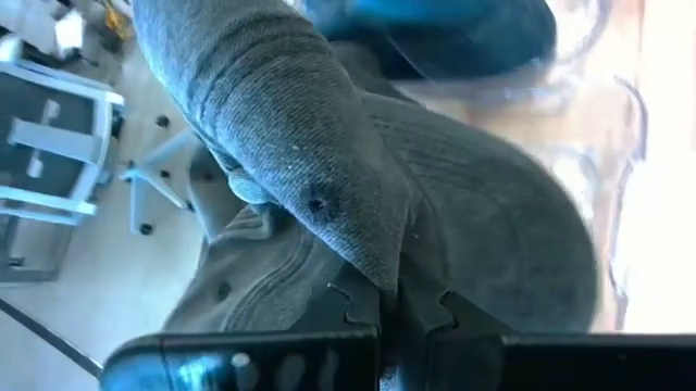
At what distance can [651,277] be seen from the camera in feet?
0.841

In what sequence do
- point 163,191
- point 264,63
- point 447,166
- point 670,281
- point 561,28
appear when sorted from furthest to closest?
point 163,191, point 561,28, point 670,281, point 447,166, point 264,63

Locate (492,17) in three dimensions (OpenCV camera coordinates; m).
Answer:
(0.104, -0.133, 0.258)

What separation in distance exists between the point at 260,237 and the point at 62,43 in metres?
3.396

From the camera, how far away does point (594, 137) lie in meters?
0.290

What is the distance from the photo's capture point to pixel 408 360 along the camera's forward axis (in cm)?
7.5

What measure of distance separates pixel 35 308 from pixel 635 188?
10.847ft

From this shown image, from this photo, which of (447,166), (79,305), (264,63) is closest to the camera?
(264,63)

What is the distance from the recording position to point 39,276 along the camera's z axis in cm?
233.5

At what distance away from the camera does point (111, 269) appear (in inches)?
81.11

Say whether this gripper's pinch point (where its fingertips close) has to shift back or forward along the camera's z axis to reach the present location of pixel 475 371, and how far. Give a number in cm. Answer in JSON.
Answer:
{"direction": "back", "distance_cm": 6.5}

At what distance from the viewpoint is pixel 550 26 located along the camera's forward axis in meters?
0.305

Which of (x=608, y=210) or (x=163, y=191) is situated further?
(x=163, y=191)

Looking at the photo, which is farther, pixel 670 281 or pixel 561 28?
pixel 561 28

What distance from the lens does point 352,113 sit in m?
0.104

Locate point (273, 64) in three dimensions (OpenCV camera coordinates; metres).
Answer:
(-0.023, -0.039, 0.103)

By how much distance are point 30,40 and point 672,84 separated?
11.604ft

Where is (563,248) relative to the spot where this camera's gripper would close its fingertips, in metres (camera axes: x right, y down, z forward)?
(0.078, 0.002, 0.036)

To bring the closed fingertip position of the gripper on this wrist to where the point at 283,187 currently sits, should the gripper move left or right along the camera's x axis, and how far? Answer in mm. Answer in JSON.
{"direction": "left", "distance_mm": 29}

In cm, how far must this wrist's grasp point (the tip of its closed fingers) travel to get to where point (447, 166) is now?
4.7

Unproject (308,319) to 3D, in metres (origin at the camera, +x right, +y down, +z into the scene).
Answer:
(-0.008, 0.022, 0.062)

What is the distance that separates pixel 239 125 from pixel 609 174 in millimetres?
299

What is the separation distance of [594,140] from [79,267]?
2.792 m

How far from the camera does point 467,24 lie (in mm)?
252

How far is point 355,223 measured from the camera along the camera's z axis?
0.091 meters

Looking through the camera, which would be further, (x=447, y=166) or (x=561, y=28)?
(x=561, y=28)

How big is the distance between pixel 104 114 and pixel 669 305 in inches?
69.75
